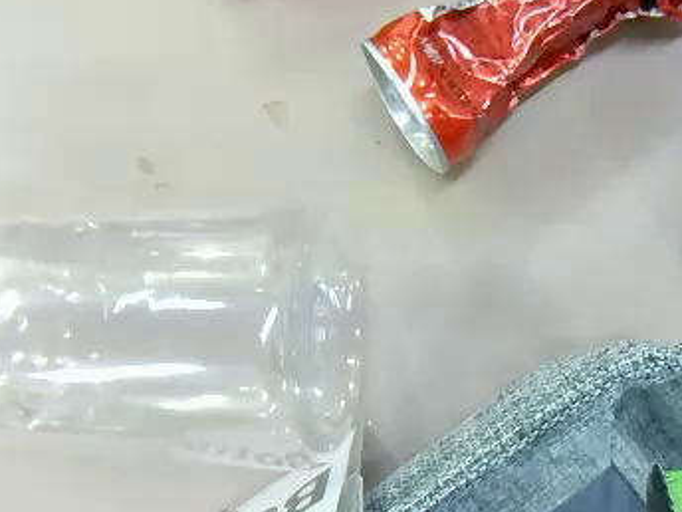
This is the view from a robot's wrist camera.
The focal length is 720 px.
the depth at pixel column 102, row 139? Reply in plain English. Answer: Measured from the camera, pixel column 102, row 139 is 300 mm away.
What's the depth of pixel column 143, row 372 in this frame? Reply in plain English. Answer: Measured from the camera, pixel column 143, row 372 is 276 mm away.
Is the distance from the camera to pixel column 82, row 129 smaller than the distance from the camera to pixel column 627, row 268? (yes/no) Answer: No
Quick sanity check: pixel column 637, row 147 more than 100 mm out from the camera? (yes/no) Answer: Yes
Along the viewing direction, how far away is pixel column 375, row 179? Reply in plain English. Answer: The estimated depth of pixel column 375, row 179 from the camera is 265 mm.
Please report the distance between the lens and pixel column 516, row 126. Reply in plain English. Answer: Looking through the camera, pixel column 516, row 126 is about 254 mm away.
